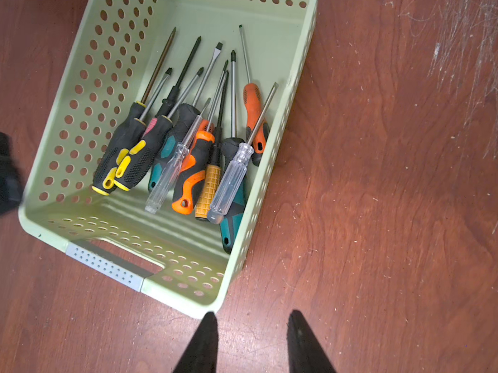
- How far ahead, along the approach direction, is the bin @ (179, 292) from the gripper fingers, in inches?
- 2.7 inches more.
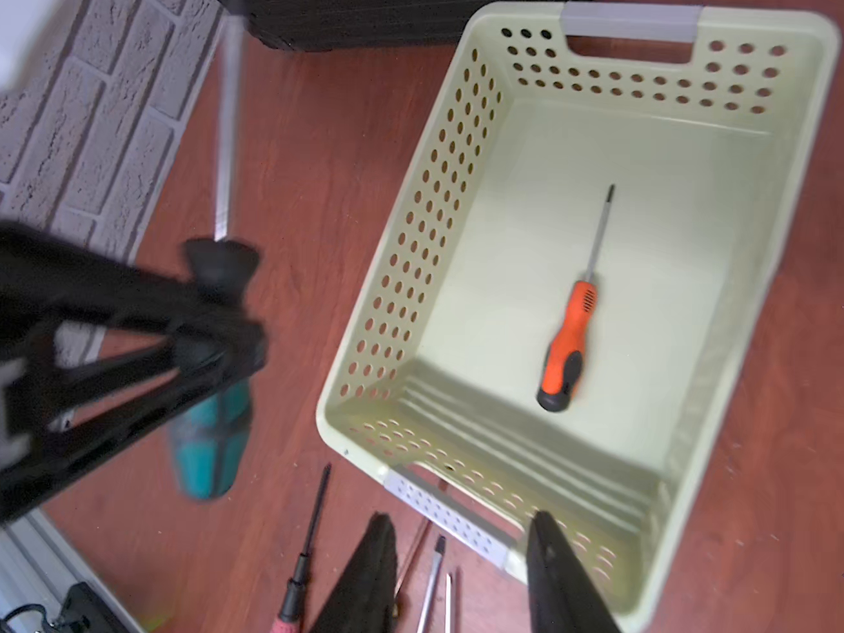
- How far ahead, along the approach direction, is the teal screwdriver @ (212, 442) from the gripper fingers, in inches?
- 2.4 inches more.
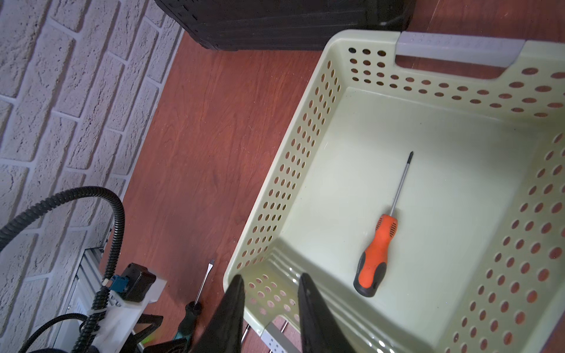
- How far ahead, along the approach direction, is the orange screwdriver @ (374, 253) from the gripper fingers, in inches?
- 3.6 inches more.
